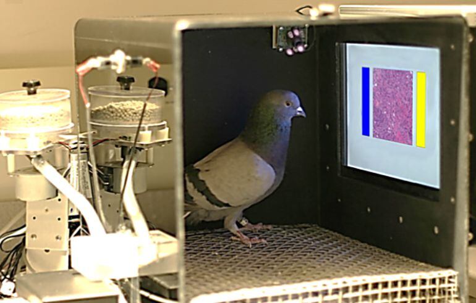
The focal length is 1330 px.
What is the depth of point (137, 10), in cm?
258.5
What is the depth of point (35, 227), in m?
2.23
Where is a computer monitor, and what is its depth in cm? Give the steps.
Location: (394, 111)
Opposite edges: (382, 44), (405, 180)
Span in pixels = √((405 - 382)² + (180 - 44)²) = 138 px
True span ≈ 22.9 cm
Depth = focal length · true span / span in pixels = 1330 · 22.9 / 138 = 220.7 cm
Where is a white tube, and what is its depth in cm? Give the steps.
Location: (132, 200)
Opposite edges: (127, 155), (142, 239)
Span in pixels = √((142 - 127)² + (239 - 155)²) = 85 px
True span ≈ 12.6 cm
Depth = focal length · true span / span in pixels = 1330 · 12.6 / 85 = 197.2 cm
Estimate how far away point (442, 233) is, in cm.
206.1
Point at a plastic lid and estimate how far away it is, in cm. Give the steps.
Location: (124, 92)
Opposite edges: (88, 90), (164, 94)
Span in pixels = √((164 - 88)² + (94 - 90)²) = 76 px
True span ≈ 11.7 cm
Depth = focal length · true span / span in pixels = 1330 · 11.7 / 76 = 204.7 cm
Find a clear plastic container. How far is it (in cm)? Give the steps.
Location: (125, 106)
Opposite edges: (91, 105), (162, 107)
Span in pixels = √((162 - 91)² + (107 - 105)²) = 71 px
True span ≈ 11.0 cm
Depth = focal length · true span / span in pixels = 1330 · 11.0 / 71 = 206.1 cm
